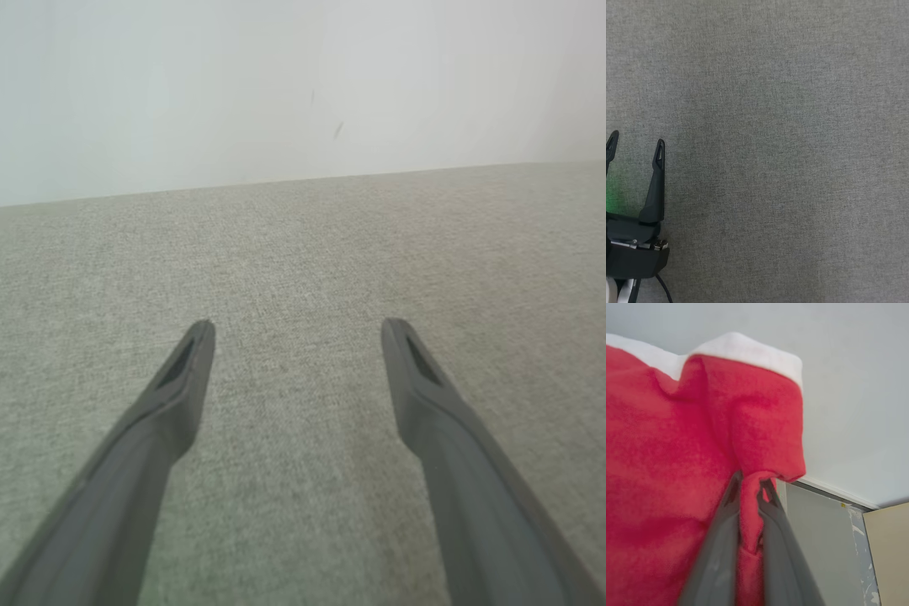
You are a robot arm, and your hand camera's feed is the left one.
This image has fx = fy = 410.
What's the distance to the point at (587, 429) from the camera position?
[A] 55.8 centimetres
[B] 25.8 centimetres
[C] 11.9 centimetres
C
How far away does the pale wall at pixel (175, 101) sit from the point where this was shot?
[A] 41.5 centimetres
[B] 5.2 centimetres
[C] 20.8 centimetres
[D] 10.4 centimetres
A
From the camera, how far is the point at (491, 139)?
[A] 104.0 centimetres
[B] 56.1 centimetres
B
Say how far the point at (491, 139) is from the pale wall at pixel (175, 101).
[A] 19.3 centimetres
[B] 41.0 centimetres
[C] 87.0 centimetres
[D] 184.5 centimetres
B
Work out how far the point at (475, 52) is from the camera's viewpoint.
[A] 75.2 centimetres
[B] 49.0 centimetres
B
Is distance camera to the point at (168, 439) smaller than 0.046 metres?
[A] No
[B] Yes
A
